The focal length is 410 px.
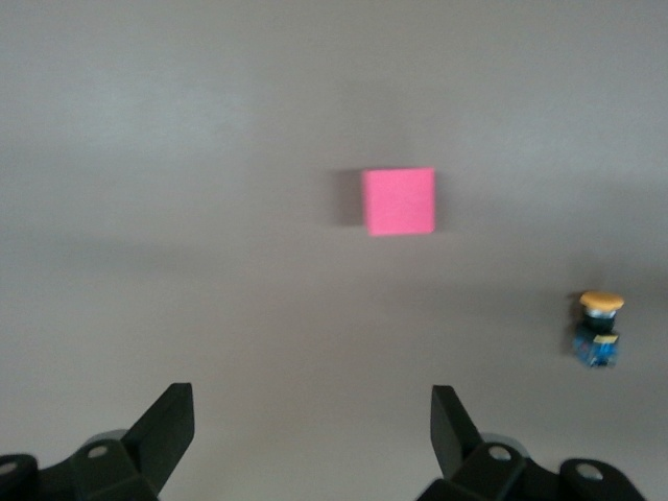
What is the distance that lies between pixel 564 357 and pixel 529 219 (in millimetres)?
176

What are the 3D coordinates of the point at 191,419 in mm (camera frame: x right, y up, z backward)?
(-56, -63, -155)

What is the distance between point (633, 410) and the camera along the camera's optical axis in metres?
0.50

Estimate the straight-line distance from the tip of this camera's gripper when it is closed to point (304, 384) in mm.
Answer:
328

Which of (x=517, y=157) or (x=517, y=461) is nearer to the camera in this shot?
(x=517, y=461)

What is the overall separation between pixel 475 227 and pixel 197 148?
30.3 centimetres

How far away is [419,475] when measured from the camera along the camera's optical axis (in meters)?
0.51

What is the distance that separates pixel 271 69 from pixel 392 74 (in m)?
0.12

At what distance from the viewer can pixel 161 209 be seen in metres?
0.43

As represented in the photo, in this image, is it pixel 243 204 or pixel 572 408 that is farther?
pixel 572 408

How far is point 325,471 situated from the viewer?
507 millimetres

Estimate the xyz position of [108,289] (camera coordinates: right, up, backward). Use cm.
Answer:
(-25.4, -3.8, -44.5)

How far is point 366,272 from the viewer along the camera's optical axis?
1.466 ft

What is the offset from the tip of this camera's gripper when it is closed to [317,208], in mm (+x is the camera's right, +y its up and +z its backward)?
(-10, 112, -265)

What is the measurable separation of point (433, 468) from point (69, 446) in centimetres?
45.2

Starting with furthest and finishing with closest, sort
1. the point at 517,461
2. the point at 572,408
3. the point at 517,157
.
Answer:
the point at 572,408 → the point at 517,157 → the point at 517,461

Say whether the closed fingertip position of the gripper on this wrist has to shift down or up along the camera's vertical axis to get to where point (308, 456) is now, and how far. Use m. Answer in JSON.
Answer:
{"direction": "down", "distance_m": 0.189}

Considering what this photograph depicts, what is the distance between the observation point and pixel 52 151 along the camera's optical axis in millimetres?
409

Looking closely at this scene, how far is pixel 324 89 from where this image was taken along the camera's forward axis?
401 mm

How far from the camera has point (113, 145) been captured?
0.41m

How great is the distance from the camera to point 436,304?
18.00 inches

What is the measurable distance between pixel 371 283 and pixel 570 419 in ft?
1.01

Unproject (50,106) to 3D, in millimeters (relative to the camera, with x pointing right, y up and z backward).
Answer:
(-285, 147, -399)

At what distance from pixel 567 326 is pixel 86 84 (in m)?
0.58

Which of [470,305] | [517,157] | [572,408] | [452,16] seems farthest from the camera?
[572,408]

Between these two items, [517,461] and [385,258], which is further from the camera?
[385,258]

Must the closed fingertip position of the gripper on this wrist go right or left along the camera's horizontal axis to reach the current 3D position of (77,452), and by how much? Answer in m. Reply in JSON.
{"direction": "left", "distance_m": 0.056}
